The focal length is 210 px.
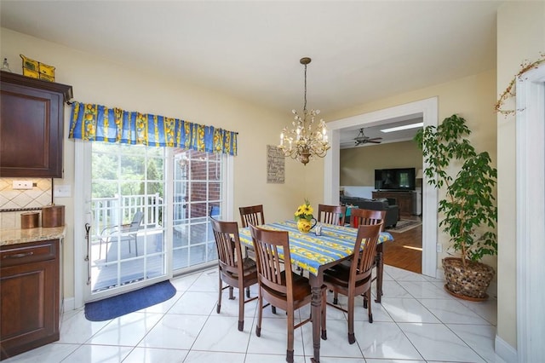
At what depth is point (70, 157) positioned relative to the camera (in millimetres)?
2213

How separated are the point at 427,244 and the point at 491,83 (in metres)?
2.20

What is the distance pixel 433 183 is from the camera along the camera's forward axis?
2918 millimetres

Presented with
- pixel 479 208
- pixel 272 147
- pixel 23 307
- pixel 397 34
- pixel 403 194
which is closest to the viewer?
pixel 23 307

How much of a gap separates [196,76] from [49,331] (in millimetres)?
2938

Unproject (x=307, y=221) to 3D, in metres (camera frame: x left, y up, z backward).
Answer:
(-0.40, -0.46, -2.42)

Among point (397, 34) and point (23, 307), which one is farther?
point (397, 34)

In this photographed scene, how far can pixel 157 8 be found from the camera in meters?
1.71

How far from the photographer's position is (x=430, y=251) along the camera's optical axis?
3.07 metres

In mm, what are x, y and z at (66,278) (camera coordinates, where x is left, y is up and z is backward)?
(2115, -994, -2195)

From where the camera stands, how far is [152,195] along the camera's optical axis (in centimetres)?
282

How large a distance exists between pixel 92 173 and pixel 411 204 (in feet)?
30.3

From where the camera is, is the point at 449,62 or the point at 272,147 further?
the point at 272,147

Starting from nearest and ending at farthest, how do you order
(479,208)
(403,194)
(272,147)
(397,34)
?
(397,34) < (479,208) < (272,147) < (403,194)

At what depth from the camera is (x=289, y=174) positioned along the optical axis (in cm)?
437

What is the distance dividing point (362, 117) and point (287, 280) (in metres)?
3.26

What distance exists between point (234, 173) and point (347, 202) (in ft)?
14.2

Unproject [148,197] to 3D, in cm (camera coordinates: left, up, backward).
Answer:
(162, -21, -279)

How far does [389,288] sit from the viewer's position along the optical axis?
8.98 ft

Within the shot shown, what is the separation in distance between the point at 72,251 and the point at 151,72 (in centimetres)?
224

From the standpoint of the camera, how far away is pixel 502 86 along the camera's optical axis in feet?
5.43

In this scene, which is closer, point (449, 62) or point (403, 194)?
point (449, 62)

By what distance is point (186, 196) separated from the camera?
3119 millimetres
